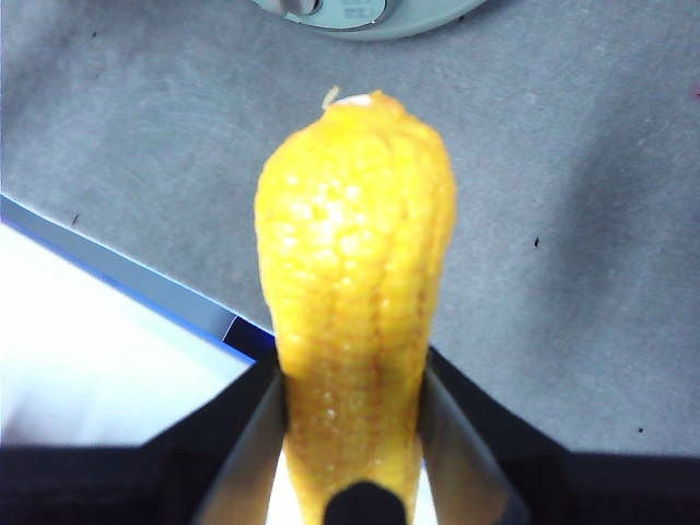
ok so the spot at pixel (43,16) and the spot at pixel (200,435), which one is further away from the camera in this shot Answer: The spot at pixel (43,16)
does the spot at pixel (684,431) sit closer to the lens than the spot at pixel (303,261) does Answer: Nope
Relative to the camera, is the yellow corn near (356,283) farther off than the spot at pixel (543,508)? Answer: Yep
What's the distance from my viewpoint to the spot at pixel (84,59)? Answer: Around 42.0 centimetres
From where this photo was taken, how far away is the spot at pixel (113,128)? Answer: Around 40.4 centimetres
